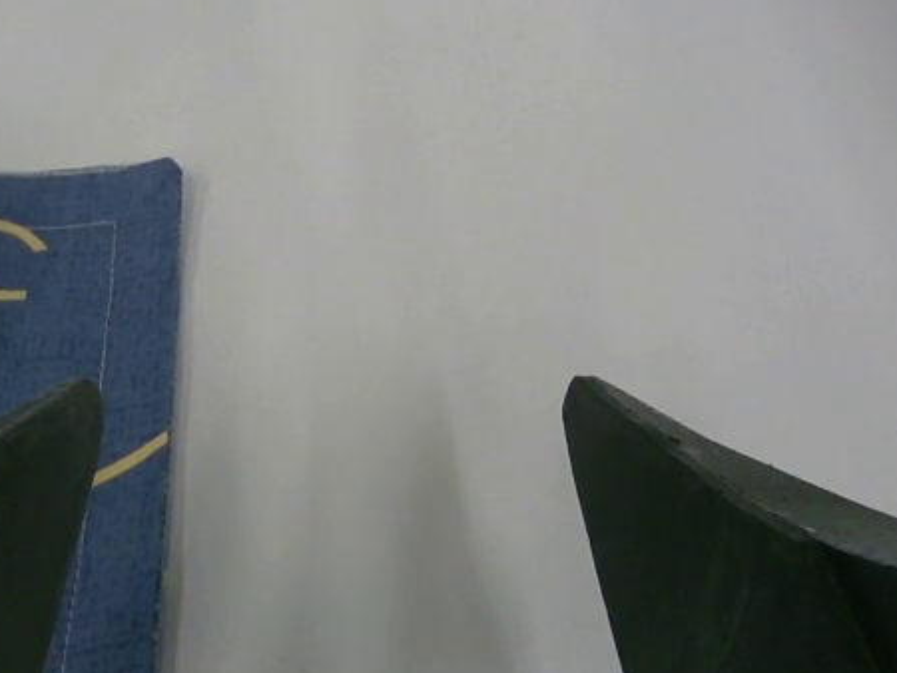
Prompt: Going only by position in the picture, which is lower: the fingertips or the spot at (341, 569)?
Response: the spot at (341, 569)

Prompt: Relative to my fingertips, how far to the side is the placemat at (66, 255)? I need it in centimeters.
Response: 8.5 centimeters to the left

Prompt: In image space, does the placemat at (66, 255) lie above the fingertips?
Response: yes

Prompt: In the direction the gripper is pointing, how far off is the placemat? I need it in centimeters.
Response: 8.5 centimeters

